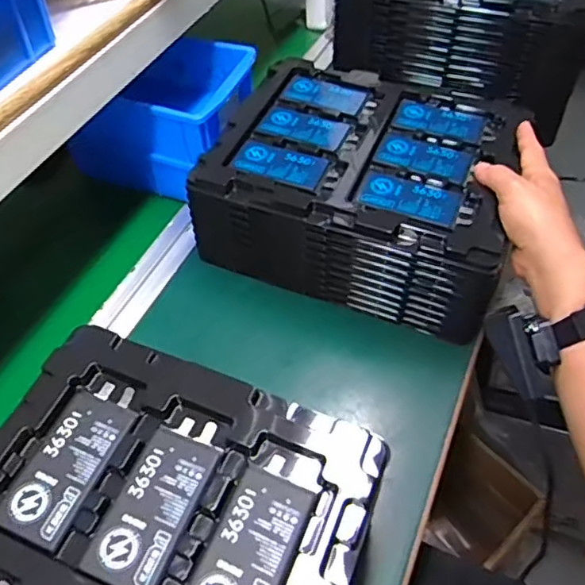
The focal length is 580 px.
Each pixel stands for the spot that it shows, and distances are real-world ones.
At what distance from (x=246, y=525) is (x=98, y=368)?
13.8 cm

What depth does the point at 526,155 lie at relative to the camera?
1.699ft

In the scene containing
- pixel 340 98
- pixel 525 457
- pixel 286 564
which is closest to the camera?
pixel 286 564

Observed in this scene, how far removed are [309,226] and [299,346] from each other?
10.9 cm

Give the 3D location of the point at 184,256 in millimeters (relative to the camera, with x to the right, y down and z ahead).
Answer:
(-110, -36, 592)

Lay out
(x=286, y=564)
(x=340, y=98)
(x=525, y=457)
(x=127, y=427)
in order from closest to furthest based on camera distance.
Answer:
(x=286, y=564)
(x=127, y=427)
(x=340, y=98)
(x=525, y=457)

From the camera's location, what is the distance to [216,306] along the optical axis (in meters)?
0.552

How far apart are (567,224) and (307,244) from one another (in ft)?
0.683

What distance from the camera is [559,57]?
24.92 inches

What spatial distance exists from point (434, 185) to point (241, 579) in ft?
1.171

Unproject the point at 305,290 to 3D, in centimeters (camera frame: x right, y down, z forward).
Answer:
(1.3, -0.2, 56.6)

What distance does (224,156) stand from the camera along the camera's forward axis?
0.532 m

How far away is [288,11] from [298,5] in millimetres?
26

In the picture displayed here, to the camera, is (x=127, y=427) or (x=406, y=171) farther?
(x=406, y=171)

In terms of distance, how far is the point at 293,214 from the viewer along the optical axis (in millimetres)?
496

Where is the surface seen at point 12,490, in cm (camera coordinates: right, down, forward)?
(-15.7, 11.1, 32.6)

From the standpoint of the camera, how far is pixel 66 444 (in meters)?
0.342

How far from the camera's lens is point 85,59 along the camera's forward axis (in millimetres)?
432

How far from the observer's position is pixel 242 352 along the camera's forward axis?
0.532 m

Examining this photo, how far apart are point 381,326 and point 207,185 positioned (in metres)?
0.203

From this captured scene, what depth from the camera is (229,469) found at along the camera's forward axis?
0.335 meters

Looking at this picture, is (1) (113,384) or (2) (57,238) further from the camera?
(2) (57,238)

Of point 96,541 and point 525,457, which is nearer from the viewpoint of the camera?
point 96,541
